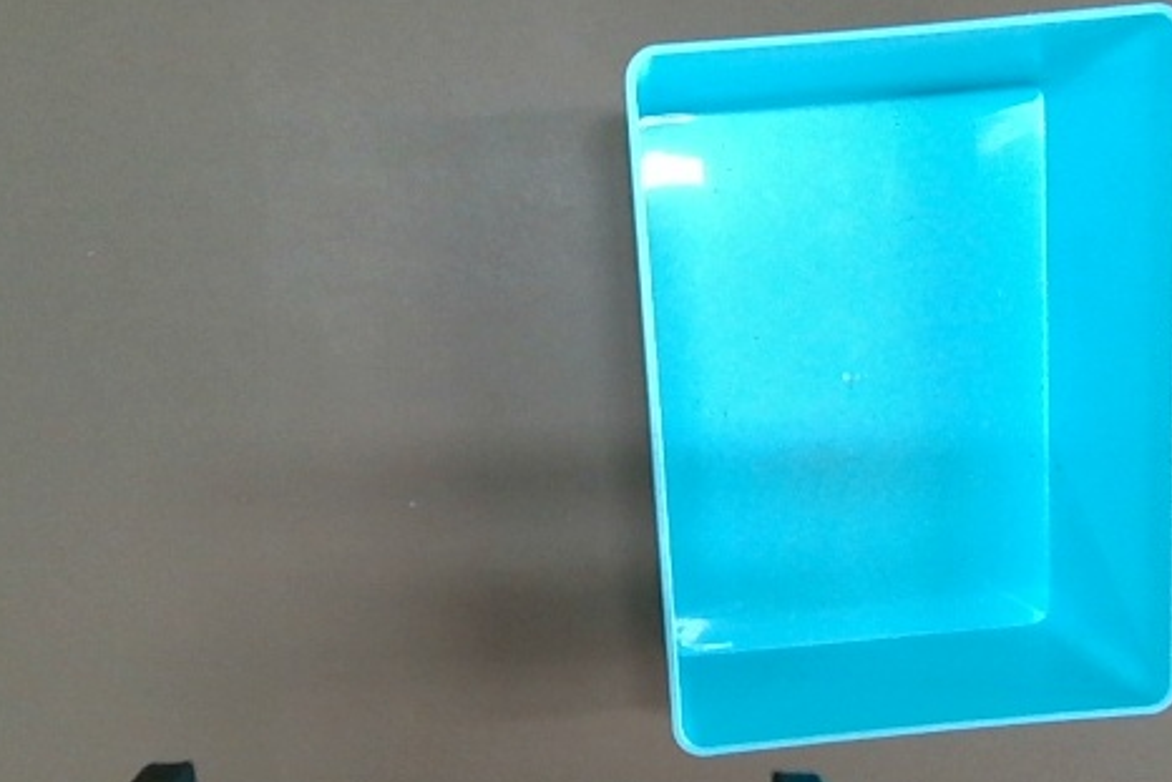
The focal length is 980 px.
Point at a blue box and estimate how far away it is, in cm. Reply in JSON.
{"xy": [911, 230], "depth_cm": 52.3}
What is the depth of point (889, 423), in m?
0.538
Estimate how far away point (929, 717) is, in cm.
47.0
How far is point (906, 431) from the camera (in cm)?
53.9
